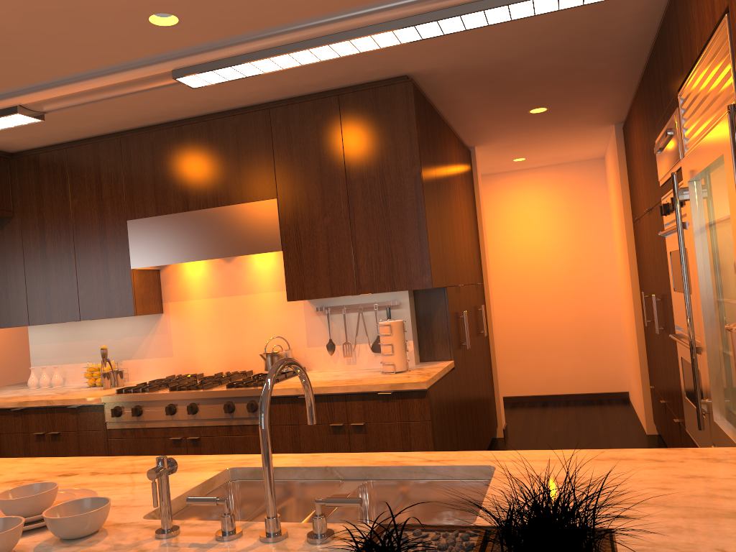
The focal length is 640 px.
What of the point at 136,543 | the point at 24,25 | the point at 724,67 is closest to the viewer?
the point at 136,543

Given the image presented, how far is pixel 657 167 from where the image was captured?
3548 mm

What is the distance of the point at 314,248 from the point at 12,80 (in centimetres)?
176

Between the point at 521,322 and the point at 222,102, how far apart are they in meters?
4.49

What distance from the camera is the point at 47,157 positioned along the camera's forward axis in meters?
4.34

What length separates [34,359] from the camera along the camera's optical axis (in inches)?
187

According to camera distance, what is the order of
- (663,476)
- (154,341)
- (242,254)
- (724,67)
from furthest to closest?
(154,341) > (242,254) > (724,67) > (663,476)

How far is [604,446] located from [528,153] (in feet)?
9.27

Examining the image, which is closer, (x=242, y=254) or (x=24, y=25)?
(x=24, y=25)

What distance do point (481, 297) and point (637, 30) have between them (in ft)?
8.64

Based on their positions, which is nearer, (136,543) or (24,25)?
(136,543)

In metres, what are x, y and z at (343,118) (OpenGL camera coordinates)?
(-0.14, 0.91, -3.69)

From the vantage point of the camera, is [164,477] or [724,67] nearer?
[164,477]

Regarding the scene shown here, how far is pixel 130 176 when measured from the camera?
413 centimetres

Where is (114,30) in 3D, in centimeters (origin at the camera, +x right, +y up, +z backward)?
(-108, 104, -271)

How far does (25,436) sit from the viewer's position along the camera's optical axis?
156 inches

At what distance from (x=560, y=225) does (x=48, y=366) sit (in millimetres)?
5177

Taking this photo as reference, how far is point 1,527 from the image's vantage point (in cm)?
136

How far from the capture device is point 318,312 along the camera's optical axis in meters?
4.07

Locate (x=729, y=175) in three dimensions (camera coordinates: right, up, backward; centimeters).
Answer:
(115, 32, -202)

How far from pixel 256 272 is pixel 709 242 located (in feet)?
8.79

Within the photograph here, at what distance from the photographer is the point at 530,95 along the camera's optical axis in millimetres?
4249

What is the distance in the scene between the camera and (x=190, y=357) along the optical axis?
171 inches
